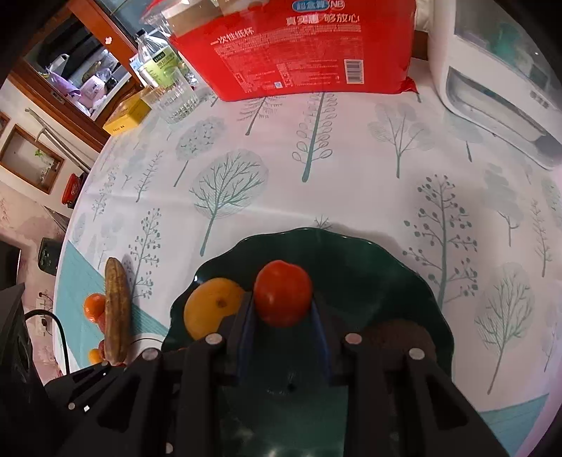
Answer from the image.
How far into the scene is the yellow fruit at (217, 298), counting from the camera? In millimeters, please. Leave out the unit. 134
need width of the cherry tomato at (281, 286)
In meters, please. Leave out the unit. 0.033
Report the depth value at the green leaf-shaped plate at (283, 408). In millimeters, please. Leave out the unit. 137
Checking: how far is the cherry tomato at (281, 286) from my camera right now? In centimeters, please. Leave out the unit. 11.0
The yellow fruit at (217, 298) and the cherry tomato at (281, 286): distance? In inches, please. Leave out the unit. 2.0
